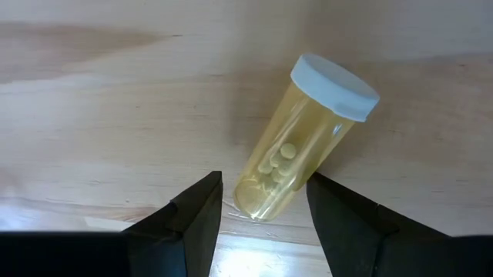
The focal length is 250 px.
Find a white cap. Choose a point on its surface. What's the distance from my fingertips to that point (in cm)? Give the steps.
Where the fingertips would meet: pixel (271, 184), depth: about 11.0 cm
White cap: pixel (334, 88), depth: about 7.4 cm
Forward = object depth - fingertip depth = 7.4 - 11.0 = -3.6 cm
Right of the fingertips: about 1.6 cm
Down from the fingertips: about -3.4 cm
Distance = sqrt(forward^2 + right^2 + down^2) = sqrt((-3.6)^2 + 1.6^2 + (-3.4)^2) = 5.2 cm
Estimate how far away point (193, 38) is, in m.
0.093
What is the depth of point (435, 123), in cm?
8.3
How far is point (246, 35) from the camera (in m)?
0.087
